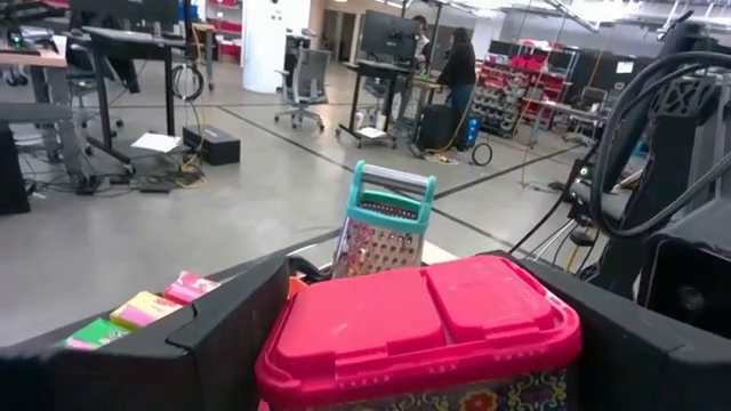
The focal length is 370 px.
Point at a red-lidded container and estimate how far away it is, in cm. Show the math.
Location: (448, 336)
Endpoints: (271, 333), (579, 333)
Span in pixels = 579 - 271 = 308 px
Actual span: about 6.2 cm
Depth = focal length * actual span / span in pixels = 370 * 6.2 / 308 = 7.4 cm
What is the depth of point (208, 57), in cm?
524.1
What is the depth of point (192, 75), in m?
3.31
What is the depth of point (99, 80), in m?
2.83
